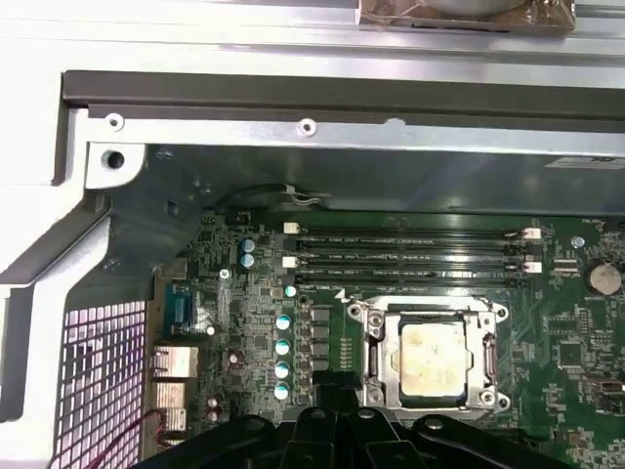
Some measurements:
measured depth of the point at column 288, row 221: 0.250 m
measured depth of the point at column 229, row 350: 0.242 m
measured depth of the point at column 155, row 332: 0.219 m
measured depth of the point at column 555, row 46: 0.292 m
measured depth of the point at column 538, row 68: 0.294 m
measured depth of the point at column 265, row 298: 0.246 m
